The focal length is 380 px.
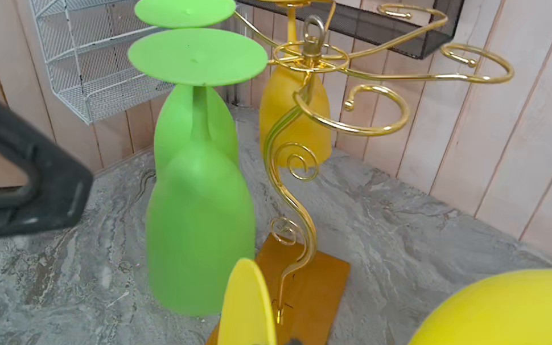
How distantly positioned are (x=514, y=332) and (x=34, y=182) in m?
0.168

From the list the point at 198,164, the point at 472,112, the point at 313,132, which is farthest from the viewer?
the point at 472,112

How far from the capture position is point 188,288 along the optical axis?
0.886 ft

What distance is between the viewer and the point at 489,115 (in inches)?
23.32

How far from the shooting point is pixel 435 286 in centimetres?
53.5

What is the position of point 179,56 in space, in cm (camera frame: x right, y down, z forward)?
(-5.3, -6.0, 20.4)

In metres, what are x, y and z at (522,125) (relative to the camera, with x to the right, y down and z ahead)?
(0.364, -0.067, 0.568)

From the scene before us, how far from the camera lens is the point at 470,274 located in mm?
553

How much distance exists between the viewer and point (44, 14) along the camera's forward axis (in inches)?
20.26

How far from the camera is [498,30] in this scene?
54.0 cm

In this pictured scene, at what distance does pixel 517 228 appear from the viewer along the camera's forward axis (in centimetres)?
63.1

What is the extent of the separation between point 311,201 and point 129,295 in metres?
0.310

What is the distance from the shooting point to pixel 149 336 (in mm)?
458

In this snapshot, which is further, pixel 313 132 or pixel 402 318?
pixel 402 318

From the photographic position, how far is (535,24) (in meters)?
0.510

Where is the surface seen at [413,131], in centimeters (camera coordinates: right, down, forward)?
(24.3, -7.0, 68.2)

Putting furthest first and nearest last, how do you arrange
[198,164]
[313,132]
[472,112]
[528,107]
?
[472,112] → [528,107] → [313,132] → [198,164]

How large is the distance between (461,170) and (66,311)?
0.621 m

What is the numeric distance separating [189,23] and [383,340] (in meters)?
0.400

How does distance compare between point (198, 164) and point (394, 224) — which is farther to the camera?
point (394, 224)

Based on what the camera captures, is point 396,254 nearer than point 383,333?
No

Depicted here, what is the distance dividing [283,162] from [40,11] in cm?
40.7

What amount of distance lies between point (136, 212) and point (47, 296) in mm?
166
